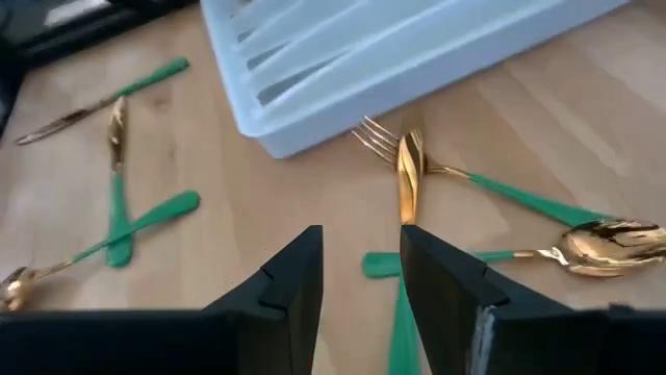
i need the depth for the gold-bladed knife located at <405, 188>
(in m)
about 0.255m

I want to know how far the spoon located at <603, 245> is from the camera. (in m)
about 0.203m

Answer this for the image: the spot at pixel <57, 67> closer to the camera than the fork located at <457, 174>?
no

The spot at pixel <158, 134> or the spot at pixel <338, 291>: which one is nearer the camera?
the spot at pixel <338, 291>

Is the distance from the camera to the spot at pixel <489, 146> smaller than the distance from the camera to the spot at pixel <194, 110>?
yes

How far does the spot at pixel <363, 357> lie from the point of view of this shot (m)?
about 0.206m

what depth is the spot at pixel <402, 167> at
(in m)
about 0.264m

